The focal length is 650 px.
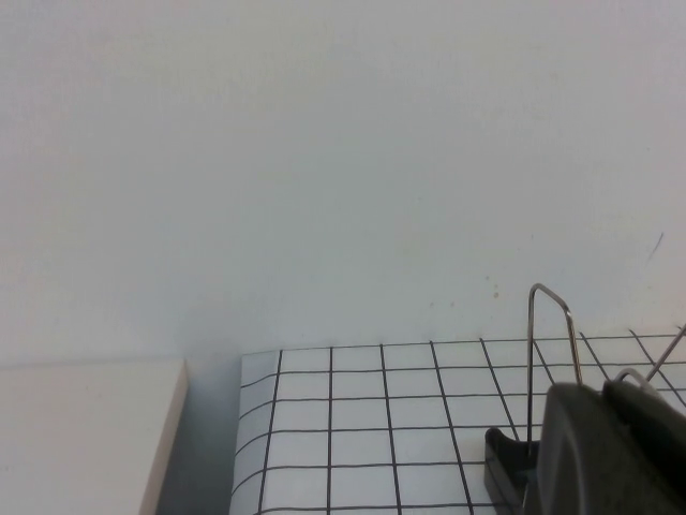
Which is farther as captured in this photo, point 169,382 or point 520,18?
point 169,382

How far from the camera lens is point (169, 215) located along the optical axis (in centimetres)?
56.6

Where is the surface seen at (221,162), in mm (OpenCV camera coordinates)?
(-99, -87, 546)

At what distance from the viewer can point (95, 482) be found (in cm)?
48.9

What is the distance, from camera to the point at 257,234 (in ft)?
1.90

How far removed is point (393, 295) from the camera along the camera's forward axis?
24.22 inches

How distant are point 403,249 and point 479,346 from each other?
0.412ft

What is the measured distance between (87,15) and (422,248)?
0.33 m

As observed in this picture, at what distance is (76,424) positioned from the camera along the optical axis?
1.809ft

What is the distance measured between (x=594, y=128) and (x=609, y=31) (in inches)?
3.03

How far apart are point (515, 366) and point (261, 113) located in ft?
1.05

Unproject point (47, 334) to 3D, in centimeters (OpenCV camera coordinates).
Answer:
(-27.5, 6.4, 61.8)

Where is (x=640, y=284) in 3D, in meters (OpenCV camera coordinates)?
(0.287, 0.018, 0.620)

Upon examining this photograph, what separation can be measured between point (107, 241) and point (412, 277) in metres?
0.28

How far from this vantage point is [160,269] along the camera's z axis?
590mm

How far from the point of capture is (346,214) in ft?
1.88

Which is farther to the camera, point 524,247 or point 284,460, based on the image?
point 524,247

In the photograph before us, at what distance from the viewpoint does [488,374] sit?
58.7 cm

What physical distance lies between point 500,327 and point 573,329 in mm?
71

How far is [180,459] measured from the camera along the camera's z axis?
0.69 metres
